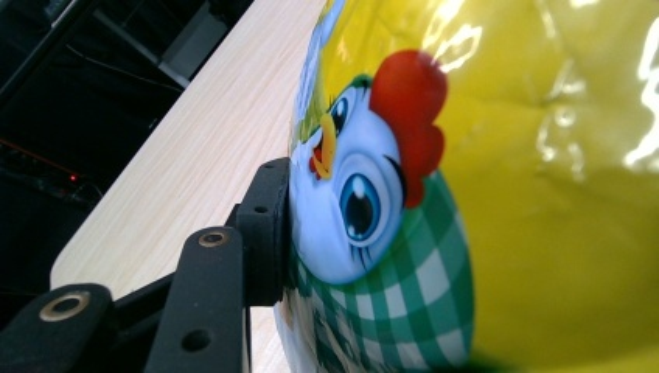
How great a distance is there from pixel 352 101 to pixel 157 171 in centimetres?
38.7

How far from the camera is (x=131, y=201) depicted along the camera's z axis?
0.396 m

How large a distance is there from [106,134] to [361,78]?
1.815m

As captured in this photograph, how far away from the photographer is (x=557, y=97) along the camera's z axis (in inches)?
1.70

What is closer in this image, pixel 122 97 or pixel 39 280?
pixel 39 280

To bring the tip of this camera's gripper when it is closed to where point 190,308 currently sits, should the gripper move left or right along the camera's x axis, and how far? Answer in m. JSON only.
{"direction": "left", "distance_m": 0.034}

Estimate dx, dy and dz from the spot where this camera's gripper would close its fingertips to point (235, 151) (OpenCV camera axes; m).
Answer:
(-0.098, -0.035, 0.205)

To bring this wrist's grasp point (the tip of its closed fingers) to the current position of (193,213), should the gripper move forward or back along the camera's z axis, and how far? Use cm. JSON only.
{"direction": "forward", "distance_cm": 19.7}

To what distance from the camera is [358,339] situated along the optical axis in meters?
0.068

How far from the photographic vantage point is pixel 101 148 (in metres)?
1.568

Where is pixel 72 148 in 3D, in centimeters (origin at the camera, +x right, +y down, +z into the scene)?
(-116.5, -17.4, 151.6)

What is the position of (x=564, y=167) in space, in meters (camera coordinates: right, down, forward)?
(0.030, -0.003, 0.042)

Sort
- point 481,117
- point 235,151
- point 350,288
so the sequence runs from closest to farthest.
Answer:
1. point 481,117
2. point 350,288
3. point 235,151

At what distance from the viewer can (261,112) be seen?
324mm

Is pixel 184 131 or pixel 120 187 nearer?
pixel 184 131

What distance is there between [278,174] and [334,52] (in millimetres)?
46

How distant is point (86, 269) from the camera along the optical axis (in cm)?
38.0

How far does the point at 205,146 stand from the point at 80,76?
5.075 ft

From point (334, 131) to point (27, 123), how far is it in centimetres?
183.5

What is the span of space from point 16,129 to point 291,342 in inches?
72.36

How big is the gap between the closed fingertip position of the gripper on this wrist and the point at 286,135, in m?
0.182

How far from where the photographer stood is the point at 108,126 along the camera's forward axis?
1.519 metres

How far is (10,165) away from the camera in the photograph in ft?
4.585

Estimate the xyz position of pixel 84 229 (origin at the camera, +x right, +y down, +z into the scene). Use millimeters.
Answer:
(-320, 55, 437)

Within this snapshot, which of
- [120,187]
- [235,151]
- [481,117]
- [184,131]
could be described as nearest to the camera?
[481,117]

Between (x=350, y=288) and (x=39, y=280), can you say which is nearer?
(x=350, y=288)

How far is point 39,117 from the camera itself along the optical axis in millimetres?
1389
